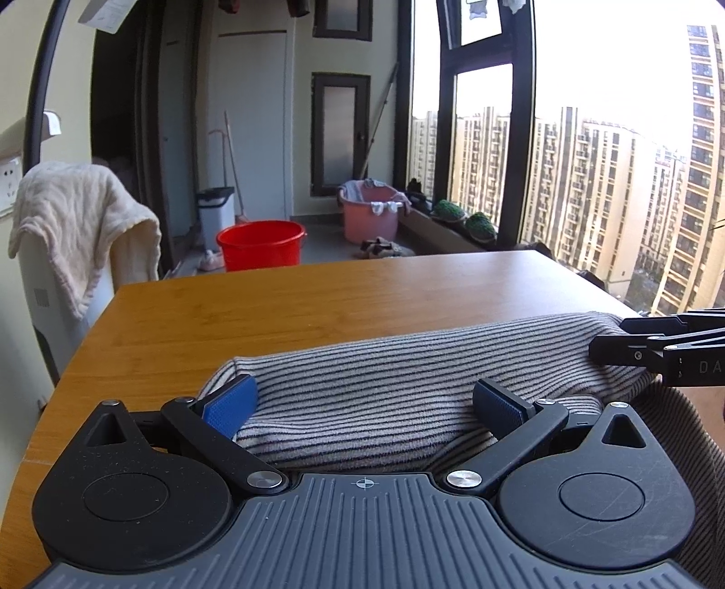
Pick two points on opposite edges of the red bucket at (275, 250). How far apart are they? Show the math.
Real size ≈ 29.0 cm
Edges: (220, 248), (302, 240)
Size in the image = √((302 − 220)² + (248 − 240)²) = 82 px
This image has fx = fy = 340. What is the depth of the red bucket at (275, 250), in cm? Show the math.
Depth = focal length × real size / size in the image = 340 × 29.0 / 82 = 120.2 cm
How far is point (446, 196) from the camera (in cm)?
193.9
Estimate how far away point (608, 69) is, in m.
0.743
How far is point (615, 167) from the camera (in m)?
0.872
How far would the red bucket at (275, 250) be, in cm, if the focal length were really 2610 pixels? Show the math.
Depth = focal length × real size / size in the image = 2610 × 29.0 / 82 = 923.0 cm
